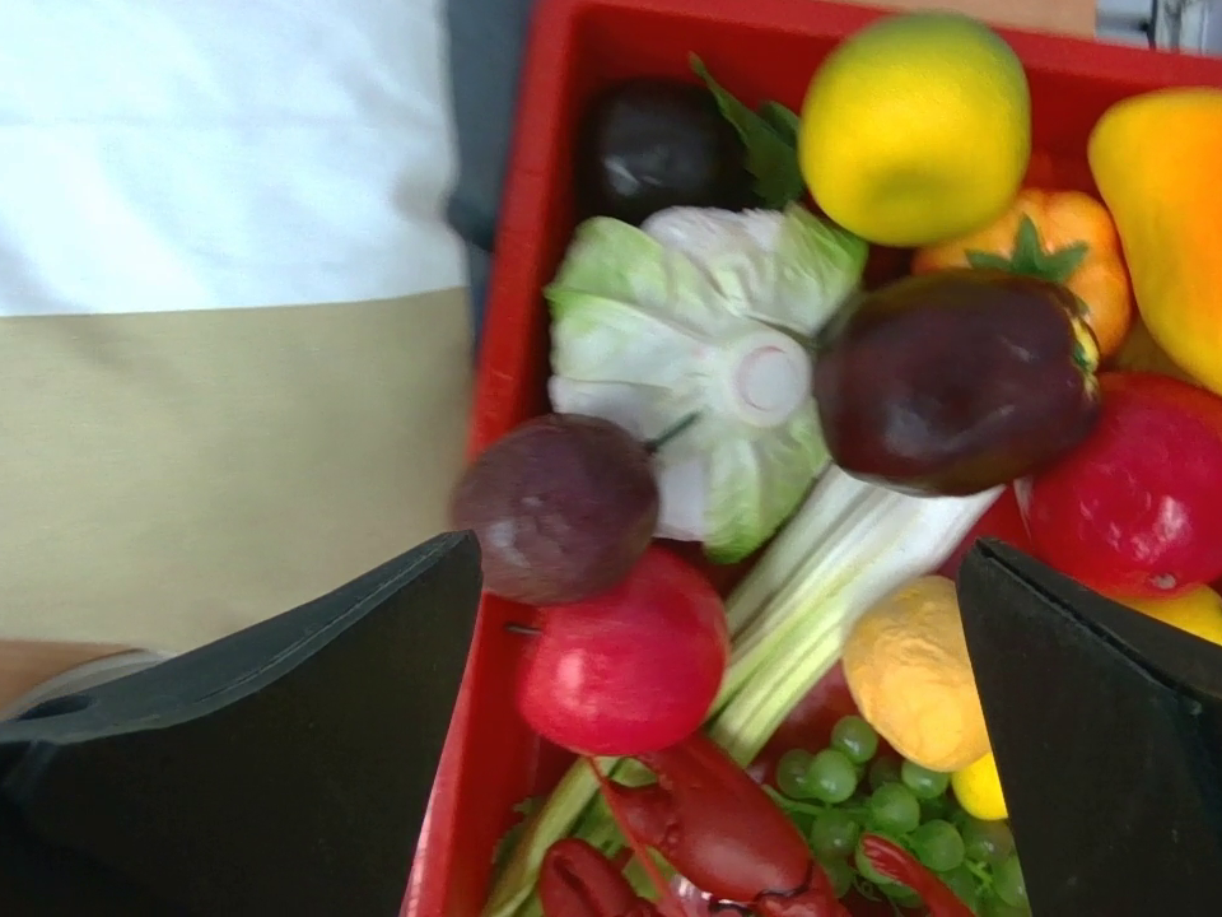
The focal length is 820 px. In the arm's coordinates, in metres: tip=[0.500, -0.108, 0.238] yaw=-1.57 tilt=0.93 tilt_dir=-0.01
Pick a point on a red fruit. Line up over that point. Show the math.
Red fruit: pixel (1142, 511)
Spot straight below the gripper: (715, 524)
Offset right in the picture ≈ 0.132 m
Offset up in the picture ≈ 0.004 m
Picture right, in the arm's axes = (cos(yaw), sin(yaw)) = (cos(-1.57), sin(-1.57)) = (0.001, -1.000)
Picture up, in the arm's axes = (-sin(yaw), cos(yaw)) = (1.000, 0.001)
Move = offset right × picture right + offset up × picture up = 0.132 × (0.001, -1.000) + 0.004 × (1.000, 0.001) = (0.004, -0.132) m
Goal = tip + move = (0.500, -0.108) + (0.004, -0.132) = (0.504, -0.240) m
Length of the move = √(0.004² + (-0.132)²) = 0.132 m
Lined up before the move (within 0.02 m)? 0.132 ≥ 0.02, so no
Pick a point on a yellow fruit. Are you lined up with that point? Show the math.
Yellow fruit: pixel (915, 110)
Spot straight below the gripper: (715, 524)
Offset right in the picture ≈ 0.060 m
Offset up in the picture ≈ 0.122 m
Picture right, in the arm's axes = (cos(yaw), sin(yaw)) = (cos(-1.57), sin(-1.57)) = (0.001, -1.000)
Picture up, in the arm's axes = (-sin(yaw), cos(yaw)) = (1.000, 0.001)
Move = offset right × picture right + offset up × picture up = 0.060 × (0.001, -1.000) + 0.122 × (1.000, 0.001) = (0.122, -0.060) m
Goal = tip + move = (0.500, -0.108) + (0.122, -0.060) = (0.622, -0.168) m
Length of the move = √(0.122² + (-0.060)²) = 0.136 m
Lined up (within 0.02 m)? 0.136 ≥ 0.02, so no
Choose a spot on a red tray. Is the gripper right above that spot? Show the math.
Red tray: pixel (600, 40)
Spot straight below the gripper: (715, 524)
Offset right in the picture ≈ -0.039 m
Offset up in the picture ≈ 0.171 m
Picture right, in the arm's axes = (cos(yaw), sin(yaw)) = (cos(-1.57), sin(-1.57)) = (0.001, -1.000)
Picture up, in the arm's axes = (-sin(yaw), cos(yaw)) = (1.000, 0.001)
Move = offset right × picture right + offset up × picture up = -0.039 × (0.001, -1.000) + 0.171 × (1.000, 0.001) = (0.171, 0.039) m
Goal = tip + move = (0.500, -0.108) + (0.171, 0.039) = (0.671, -0.069) m
Length of the move = √(0.171² + 0.039²) = 0.175 m
Lined up (within 0.02 m)? 0.175 ≥ 0.02, so no
